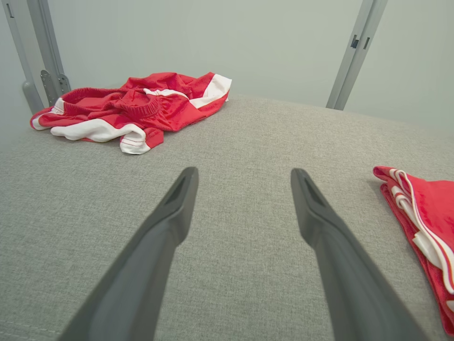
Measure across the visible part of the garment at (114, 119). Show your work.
Actual size ≈ 26.6 cm
Endpoints: (51, 133), (227, 96)
Apparent size = √((227 − 51)² + (133 − 96)²) = 180 px
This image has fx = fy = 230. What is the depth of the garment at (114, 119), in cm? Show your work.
Depth = focal length × actual size / apparent size = 230 × 26.6 / 180 = 34.0 cm
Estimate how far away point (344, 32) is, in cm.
69.4
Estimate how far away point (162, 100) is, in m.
0.342
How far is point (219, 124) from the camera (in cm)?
36.4
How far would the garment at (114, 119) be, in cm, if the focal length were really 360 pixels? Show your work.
Depth = focal length × actual size / apparent size = 360 × 26.6 / 180 = 53.2 cm
